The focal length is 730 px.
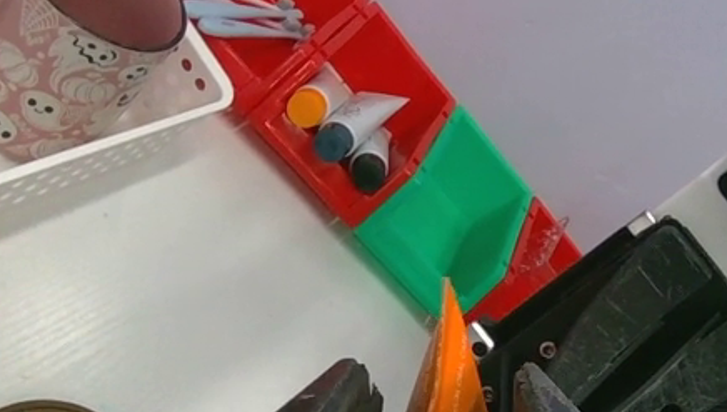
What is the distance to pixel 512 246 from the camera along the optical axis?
0.66 metres

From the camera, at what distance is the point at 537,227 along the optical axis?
27.97 inches

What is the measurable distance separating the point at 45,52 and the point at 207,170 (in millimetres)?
180

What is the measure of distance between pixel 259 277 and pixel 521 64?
394mm

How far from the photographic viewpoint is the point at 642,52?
0.71m

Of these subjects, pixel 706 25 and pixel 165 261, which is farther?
pixel 706 25

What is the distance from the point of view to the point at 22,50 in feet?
1.32

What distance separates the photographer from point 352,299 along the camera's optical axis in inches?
23.69

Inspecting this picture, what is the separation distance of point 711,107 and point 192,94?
1.614 feet

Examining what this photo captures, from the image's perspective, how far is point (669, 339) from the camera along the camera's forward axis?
0.754 feet

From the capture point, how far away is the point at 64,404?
38.3 centimetres

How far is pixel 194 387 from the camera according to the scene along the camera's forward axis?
467mm

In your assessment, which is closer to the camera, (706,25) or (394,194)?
(394,194)

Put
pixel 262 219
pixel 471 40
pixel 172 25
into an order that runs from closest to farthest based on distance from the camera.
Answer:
1. pixel 172 25
2. pixel 262 219
3. pixel 471 40

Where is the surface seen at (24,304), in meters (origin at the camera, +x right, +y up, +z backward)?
(-0.186, -0.056, -0.425)

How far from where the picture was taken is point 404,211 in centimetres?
69.6

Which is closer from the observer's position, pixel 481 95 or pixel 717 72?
pixel 717 72

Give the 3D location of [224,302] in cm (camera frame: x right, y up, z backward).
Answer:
(-9.5, -6.8, -51.5)

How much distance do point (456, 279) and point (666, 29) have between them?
31.8cm

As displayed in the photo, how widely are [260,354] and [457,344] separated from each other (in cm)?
40.0

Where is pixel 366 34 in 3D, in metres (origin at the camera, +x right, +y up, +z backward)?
(0.005, 0.156, -0.692)

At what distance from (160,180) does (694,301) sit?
1.291 feet

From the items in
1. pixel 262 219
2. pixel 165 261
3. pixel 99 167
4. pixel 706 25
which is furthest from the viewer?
pixel 706 25
